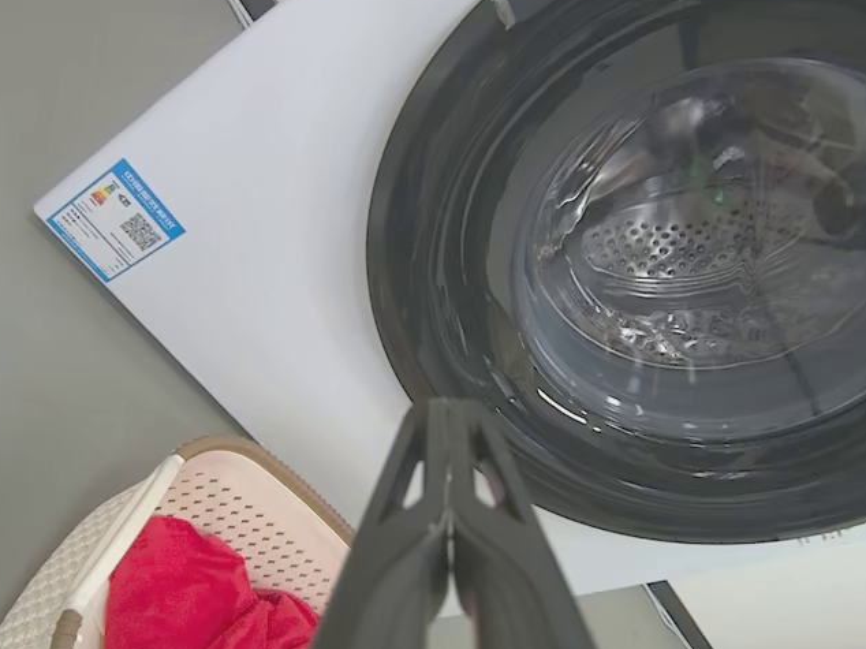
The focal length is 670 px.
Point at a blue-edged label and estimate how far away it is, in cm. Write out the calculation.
Position in the image: (116, 222)
Opposite edges: (85, 187), (143, 258)
Apparent size = √((143 - 85)² + (258 - 187)²) = 92 px
Actual size ≈ 7.1 cm
Depth = focal length × actual size / apparent size = 670 × 7.1 / 92 = 51.7 cm
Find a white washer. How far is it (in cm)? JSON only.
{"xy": [245, 164], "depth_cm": 49.6}
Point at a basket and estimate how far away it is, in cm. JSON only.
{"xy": [220, 485], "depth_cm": 53.2}
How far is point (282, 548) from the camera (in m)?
0.570
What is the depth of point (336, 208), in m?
0.498
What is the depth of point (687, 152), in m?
0.449
